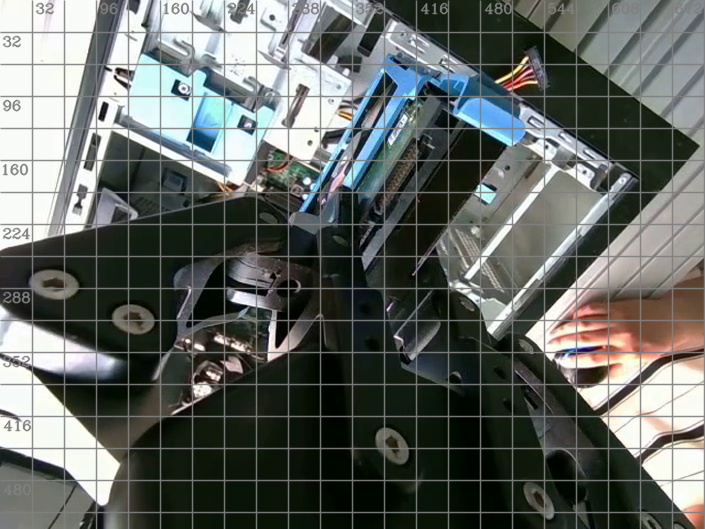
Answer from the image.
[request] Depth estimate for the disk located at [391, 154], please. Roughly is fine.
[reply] Approximately 145mm
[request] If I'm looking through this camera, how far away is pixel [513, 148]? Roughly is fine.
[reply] Approximately 447mm
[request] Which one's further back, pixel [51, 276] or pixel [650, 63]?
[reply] Pixel [650, 63]
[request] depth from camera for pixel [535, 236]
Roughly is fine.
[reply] Approximately 389mm
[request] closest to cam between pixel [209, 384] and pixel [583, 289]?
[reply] Pixel [209, 384]
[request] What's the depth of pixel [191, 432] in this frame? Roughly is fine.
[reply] Approximately 61mm
